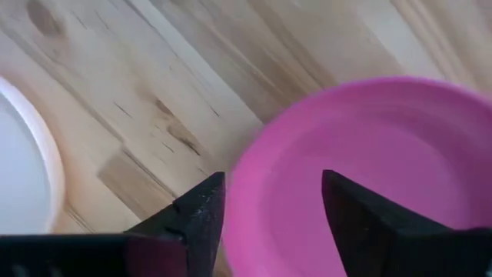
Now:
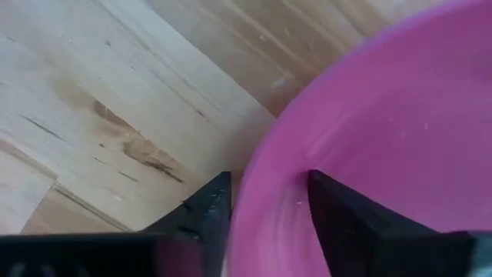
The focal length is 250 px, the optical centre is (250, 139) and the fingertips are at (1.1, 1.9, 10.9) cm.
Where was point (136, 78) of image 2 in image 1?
[184, 89]
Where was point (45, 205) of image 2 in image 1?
[113, 158]
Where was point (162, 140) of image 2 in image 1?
[192, 127]
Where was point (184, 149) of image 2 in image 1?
[204, 135]
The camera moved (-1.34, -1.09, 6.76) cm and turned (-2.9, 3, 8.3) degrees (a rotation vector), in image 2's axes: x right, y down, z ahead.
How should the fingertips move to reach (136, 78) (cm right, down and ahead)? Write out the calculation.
In image 1: (184, 89)
Lens distortion: small
Without the rotation = (184, 89) rotated by (2.9, -3, -8.3) degrees = (161, 86)
Disparity in x = 161 − 136 = 25 px
Pixels from centre = 161 − 250 = -89 px
Depth = (focal length × move right − pixels from centre × move ahead) / disparity = (250 × (-1.34) − (-89) × 6.76) / 25 = (-335 − (-601.64)) / 25 = 266.64 / 25 = 10.7 cm
Right of the camera = (x − centre x) × depth / focal length = (136 − 250) × 10.7 / 250 = -4.9 cm
Down from the camera = (y − centre y) × depth / focal length = (78 − 139) × 10.7 / 250 = -2.6 cm
Offset = (right, down, depth) − fingertips = (-4.9, -2.6, 10.7) − (1.1, 1.9, 10.9) = (-6.0, -4.5, -0.2) cm
Between the fingers? no
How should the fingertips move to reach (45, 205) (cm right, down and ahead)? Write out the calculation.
In image 1: (113, 158)
Lens distortion: small
Without the rotation = (113, 158) rotated by (2.9, -3, -8.3) degrees = (100, 167)
Disparity in x = 100 − 45 = 55 px
Pixels from centre = 100 − 250 = -150 px
Depth = (focal length × move right − pixels from centre × move ahead) / disparity = (250 × (-1.34) − (-150) × 6.76) / 55 = (-335 − (-1014)) / 55 = 679 / 55 = 12.3 cm
Right of the camera = (x − centre x) × depth / focal length = (45 − 250) × 12.3 / 250 = -10.1 cm
Down from the camera = (y − centre y) × depth / focal length = (205 − 139) × 12.3 / 250 = 3.2 cm
Offset = (right, down, depth) − fingertips = (-10.1, 3.2, 12.3) − (1.1, 1.9, 10.9) = (-11.2, 1.3, 1.4) cm
Between the fingers? no
